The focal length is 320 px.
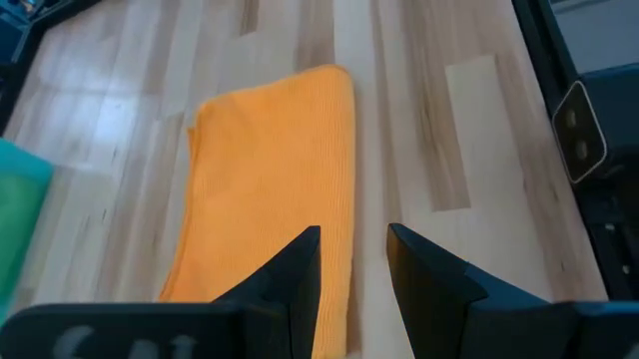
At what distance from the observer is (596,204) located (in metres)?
0.18

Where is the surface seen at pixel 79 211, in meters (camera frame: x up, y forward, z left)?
(-0.034, 0.372, 0.282)

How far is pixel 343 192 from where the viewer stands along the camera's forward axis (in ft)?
0.82

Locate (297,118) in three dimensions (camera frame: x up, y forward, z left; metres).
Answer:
(0.056, 0.280, 0.022)

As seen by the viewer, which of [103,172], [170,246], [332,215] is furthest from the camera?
[103,172]

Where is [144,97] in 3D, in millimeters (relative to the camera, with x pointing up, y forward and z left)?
(105, 394, 219)

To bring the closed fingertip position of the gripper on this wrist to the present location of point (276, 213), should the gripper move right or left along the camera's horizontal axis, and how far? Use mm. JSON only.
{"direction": "left", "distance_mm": 48}

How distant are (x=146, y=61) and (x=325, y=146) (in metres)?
0.31

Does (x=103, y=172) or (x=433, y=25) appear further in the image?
(x=103, y=172)

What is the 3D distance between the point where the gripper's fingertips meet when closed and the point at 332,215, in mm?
135

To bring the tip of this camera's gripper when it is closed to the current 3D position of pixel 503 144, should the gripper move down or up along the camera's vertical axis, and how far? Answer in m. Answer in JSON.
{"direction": "up", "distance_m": 0.046}

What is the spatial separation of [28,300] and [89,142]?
19.1 cm

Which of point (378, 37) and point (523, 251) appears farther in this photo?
point (378, 37)

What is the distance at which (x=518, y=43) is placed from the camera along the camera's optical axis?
239mm

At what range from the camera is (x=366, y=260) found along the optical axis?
0.744 ft

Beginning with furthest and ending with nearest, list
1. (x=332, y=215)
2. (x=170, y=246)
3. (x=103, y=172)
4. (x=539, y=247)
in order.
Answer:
(x=103, y=172) → (x=170, y=246) → (x=332, y=215) → (x=539, y=247)

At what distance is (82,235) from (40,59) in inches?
15.15

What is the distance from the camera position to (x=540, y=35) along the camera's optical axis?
224mm

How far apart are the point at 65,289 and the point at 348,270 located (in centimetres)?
31.3

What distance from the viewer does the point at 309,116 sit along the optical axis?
276 millimetres

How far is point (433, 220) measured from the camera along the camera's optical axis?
221 millimetres

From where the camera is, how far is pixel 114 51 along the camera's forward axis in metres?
0.45

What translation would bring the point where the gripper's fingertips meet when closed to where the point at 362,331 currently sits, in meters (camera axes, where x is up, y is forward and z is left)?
(-0.078, 0.101, -0.017)

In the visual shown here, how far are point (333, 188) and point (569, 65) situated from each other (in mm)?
178

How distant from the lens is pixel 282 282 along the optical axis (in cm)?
6.6

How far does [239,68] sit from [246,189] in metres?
0.15

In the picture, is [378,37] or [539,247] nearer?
[539,247]
